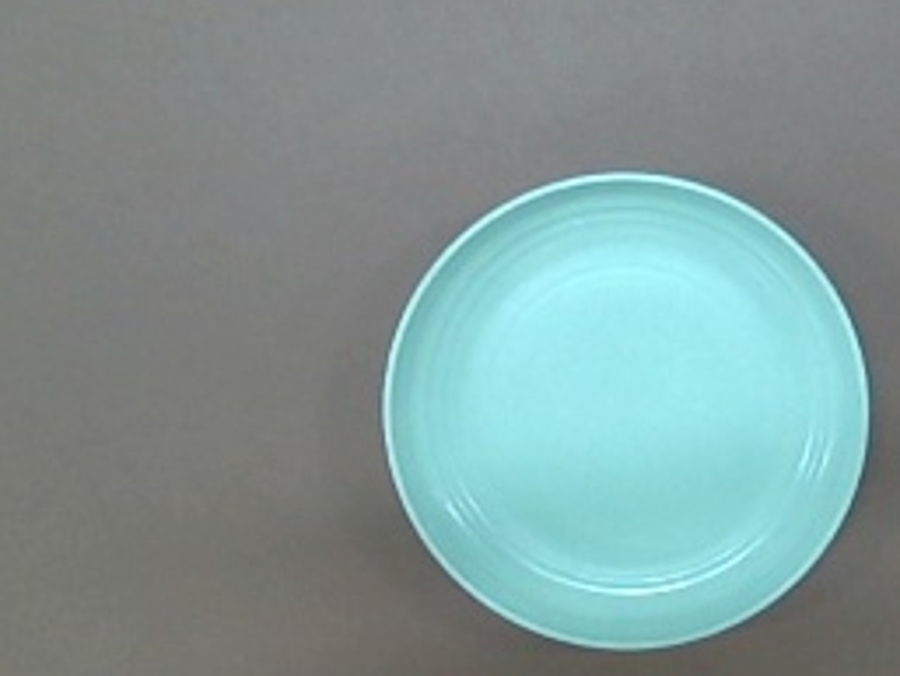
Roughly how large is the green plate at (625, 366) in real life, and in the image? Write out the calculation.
Actual size ≈ 19.6 cm
Opposite edges: (386, 411), (866, 411)
Size in pixels = 866 - 386 = 480 px
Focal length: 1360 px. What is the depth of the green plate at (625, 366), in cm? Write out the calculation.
Distance from the camera = focal length * actual size / size in pixels = 1360 * 19.6 / 480 = 55.5 cm
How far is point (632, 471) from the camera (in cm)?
57.5
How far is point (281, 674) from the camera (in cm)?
60.0
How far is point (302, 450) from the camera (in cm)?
58.2
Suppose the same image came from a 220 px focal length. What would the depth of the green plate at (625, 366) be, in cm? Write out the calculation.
Distance from the camera = focal length * actual size / size in pixels = 220 * 19.6 / 480 = 9.0 cm
